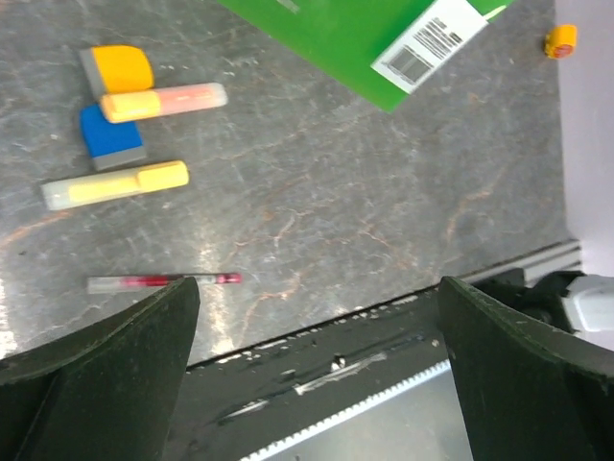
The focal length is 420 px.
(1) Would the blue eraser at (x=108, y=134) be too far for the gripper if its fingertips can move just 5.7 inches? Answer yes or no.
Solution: yes
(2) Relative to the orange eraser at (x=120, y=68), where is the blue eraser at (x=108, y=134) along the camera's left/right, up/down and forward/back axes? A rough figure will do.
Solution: 0 inches left, then 2 inches down, then 0 inches back
